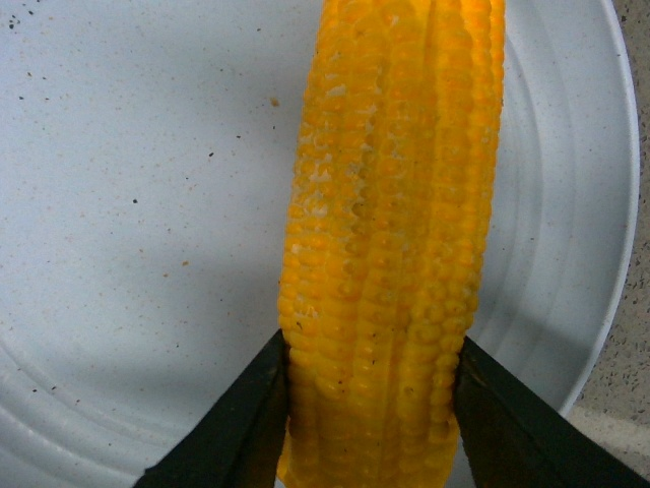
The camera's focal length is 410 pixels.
Between the spot at (539, 467) and the spot at (417, 251), the one that comes first in depth is the spot at (539, 467).
As the crow flies, the spot at (417, 251) to the spot at (539, 467) is 4.1 centimetres.
From the viewpoint of this photo, the spot at (556, 454) is 6.2 centimetres away.
